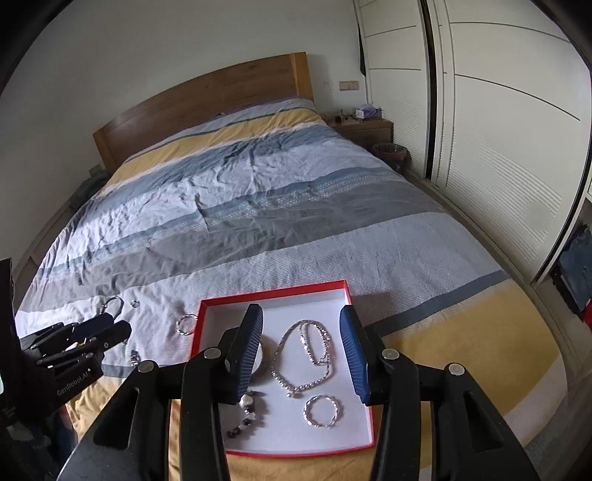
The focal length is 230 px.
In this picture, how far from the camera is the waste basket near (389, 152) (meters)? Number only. 1.423
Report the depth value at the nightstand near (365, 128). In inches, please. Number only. 54.4
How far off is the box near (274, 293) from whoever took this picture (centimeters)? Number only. 29.5
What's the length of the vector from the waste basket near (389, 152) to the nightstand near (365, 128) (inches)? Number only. 9.3
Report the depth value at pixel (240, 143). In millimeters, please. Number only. 1054
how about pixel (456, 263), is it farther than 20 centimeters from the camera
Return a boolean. True
